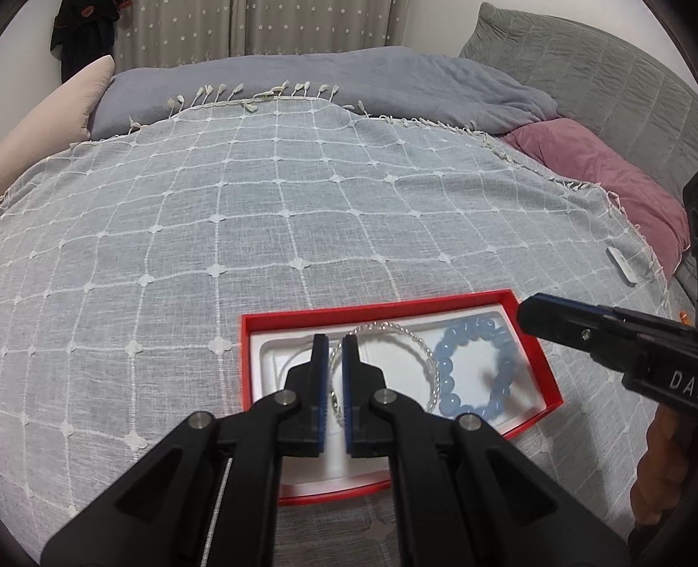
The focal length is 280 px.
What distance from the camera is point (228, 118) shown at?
434 millimetres

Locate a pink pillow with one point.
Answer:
[607, 171]

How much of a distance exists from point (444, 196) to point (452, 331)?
240 mm

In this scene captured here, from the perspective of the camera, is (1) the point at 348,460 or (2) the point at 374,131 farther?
(2) the point at 374,131

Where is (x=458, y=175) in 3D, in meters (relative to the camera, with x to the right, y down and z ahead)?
(0.157, -0.152, 0.351)

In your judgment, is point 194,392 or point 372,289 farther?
point 372,289

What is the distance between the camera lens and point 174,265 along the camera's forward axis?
20.6 centimetres

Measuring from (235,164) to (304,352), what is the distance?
0.979 ft

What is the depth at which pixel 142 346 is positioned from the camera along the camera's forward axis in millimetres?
157

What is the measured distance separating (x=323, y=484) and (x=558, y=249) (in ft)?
1.36

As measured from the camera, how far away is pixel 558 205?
1.272ft

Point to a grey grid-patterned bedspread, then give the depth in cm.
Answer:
[257,207], 26.9 cm

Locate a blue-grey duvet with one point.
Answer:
(347, 77)

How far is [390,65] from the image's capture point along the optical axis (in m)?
0.81

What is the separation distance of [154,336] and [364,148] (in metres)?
0.40

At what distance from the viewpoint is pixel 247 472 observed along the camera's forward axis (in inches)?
1.98

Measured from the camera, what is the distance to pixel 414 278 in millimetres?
239

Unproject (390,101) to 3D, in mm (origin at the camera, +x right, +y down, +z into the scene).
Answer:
(100, -416, 530)

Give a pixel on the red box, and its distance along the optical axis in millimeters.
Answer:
[374, 311], 149 millimeters

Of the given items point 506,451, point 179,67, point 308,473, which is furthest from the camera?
point 179,67

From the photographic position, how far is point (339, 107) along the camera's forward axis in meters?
0.46
